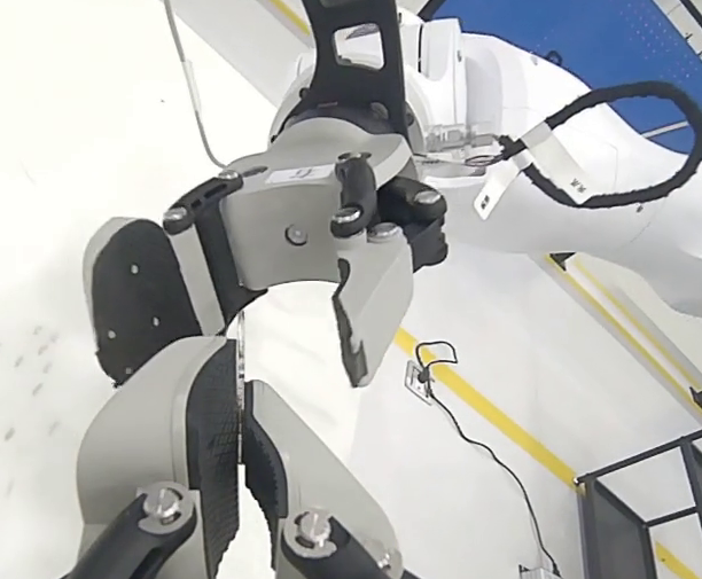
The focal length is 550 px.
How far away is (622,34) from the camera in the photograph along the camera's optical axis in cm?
275.0

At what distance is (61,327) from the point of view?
291 millimetres

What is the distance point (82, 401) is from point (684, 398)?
4453 millimetres

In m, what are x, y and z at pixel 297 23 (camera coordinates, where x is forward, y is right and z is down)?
(2.846, -0.265, -1.259)

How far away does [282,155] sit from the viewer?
0.710 feet

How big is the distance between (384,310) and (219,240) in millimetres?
64

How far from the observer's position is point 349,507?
95 millimetres

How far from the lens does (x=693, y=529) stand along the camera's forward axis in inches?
111.33

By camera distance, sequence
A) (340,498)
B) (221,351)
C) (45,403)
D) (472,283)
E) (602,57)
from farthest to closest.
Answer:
1. (602,57)
2. (472,283)
3. (45,403)
4. (221,351)
5. (340,498)

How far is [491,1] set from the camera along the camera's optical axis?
9.197 feet

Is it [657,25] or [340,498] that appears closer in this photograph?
[340,498]

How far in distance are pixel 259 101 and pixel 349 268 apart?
1.674 feet

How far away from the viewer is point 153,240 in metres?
0.172

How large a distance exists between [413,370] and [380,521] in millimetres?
1816

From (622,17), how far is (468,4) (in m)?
0.648

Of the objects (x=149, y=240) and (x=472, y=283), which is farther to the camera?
(x=472, y=283)

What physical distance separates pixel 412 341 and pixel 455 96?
67.76 inches

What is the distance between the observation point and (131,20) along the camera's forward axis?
53.5cm

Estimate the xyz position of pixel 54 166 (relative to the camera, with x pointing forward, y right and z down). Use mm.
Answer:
(357, -197, -85)

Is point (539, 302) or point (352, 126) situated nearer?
point (352, 126)

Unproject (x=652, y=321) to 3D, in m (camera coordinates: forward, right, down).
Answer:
(4.025, 2.001, 0.232)

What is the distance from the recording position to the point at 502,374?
2.328 metres

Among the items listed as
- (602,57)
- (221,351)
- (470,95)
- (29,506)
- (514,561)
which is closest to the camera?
(221,351)
